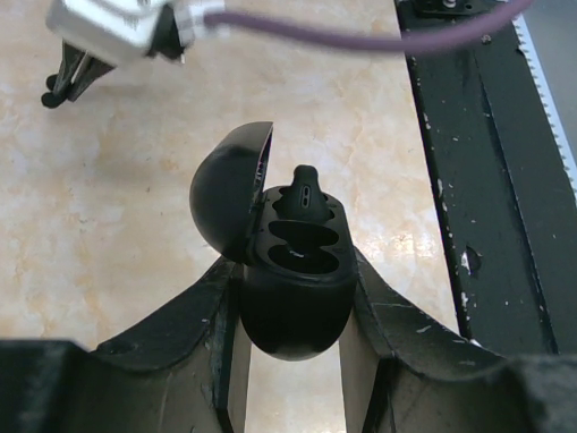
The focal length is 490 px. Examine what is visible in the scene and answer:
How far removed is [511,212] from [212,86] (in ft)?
0.874

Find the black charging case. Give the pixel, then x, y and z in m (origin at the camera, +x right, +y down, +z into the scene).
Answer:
[295, 320], at (0.001, 0.020, 0.094)

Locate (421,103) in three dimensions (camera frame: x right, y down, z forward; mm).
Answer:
(117, -100, 429)

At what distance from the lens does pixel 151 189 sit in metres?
0.363

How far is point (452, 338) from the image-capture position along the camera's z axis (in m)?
0.080

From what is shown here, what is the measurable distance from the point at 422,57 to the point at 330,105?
0.358ft

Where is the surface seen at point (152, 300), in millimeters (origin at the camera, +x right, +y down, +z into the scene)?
(-91, 56, 331)

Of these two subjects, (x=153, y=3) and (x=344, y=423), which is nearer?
(x=153, y=3)

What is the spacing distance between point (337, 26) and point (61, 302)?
0.333m

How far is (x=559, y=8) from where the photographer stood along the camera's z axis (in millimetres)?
499

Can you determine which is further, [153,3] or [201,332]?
[153,3]

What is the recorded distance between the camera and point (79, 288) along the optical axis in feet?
1.077

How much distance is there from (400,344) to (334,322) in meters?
0.023

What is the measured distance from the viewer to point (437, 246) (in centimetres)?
37.3

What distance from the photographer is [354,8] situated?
0.469 m

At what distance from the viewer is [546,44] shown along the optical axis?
18.62 inches

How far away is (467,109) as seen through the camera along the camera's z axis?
42.9 cm

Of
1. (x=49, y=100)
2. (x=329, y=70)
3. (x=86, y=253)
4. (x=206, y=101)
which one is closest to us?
(x=86, y=253)
